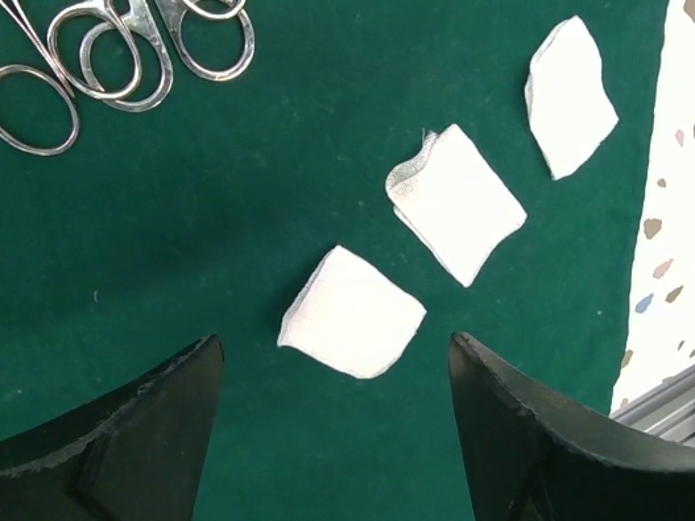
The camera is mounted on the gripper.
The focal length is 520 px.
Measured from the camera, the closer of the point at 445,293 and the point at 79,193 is the point at 79,193.
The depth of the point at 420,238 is 23.6cm.
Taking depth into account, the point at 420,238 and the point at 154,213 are 11.4cm apart.
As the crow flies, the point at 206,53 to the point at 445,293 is 15.2cm.
